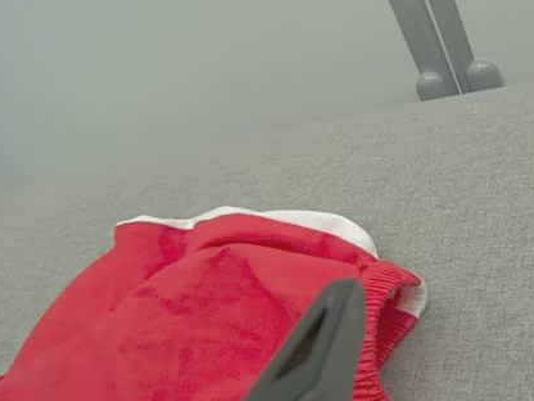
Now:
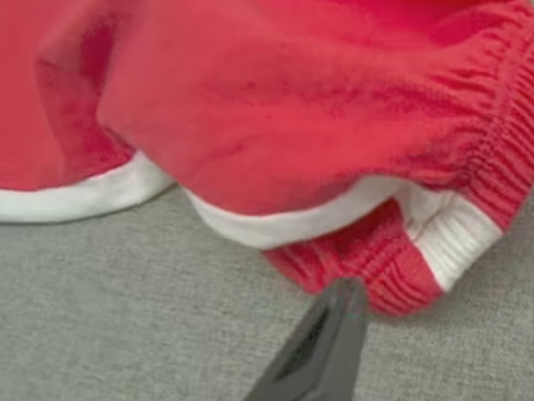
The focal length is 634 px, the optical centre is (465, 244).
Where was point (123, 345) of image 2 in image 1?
out of view
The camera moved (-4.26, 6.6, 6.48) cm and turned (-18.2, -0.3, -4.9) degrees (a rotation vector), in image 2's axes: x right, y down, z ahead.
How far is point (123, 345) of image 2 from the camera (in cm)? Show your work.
Match in image 1: out of view, so can't triangulate
Estimated depth ~ 18.0 cm
